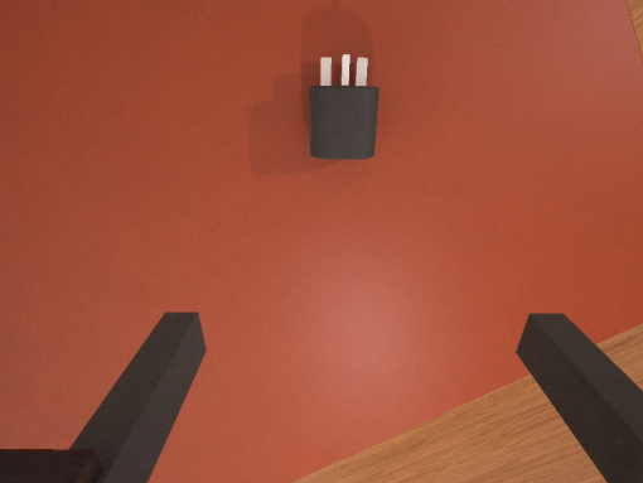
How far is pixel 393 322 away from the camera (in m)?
0.291

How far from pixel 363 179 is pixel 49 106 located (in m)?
0.219

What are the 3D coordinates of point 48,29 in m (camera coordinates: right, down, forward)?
(-0.167, -0.130, 0.199)

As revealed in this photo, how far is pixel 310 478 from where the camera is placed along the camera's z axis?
5.440 feet

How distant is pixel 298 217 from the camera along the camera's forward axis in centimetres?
24.9

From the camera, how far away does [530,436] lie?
1508 mm

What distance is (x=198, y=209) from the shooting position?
0.812ft

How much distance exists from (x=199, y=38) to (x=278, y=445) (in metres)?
0.395

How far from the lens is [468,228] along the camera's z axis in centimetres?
25.2

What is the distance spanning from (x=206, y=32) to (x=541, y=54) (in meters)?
0.209

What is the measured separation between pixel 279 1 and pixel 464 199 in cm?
18.0

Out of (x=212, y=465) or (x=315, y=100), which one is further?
(x=212, y=465)

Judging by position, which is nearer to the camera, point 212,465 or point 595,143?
point 595,143

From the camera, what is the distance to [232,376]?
0.321 m

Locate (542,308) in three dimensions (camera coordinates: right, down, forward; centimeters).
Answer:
(19.4, 5.9, 28.4)

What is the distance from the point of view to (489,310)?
11.24 inches

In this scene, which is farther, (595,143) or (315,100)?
(595,143)
